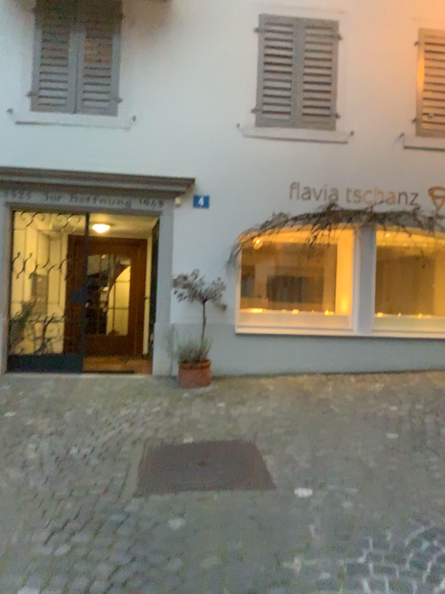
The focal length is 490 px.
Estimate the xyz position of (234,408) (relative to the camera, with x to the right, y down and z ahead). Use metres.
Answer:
(0.12, 1.14, 4.72)

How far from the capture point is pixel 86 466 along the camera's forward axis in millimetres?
3342

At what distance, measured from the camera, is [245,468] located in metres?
3.30

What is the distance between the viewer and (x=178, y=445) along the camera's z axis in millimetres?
3742

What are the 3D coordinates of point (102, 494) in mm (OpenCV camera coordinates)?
(-714, 1214, 2920)

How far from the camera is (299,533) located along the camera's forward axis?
2.46 m

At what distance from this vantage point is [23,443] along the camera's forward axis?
3.78m

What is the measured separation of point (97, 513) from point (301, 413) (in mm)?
2342

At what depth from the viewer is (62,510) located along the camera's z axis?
8.96 feet

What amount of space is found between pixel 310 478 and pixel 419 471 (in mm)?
754

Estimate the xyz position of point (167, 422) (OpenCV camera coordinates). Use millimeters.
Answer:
(-483, 1162, 4320)

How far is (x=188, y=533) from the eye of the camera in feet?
8.07

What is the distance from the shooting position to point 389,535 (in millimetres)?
2439

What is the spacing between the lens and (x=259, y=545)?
2.36 m
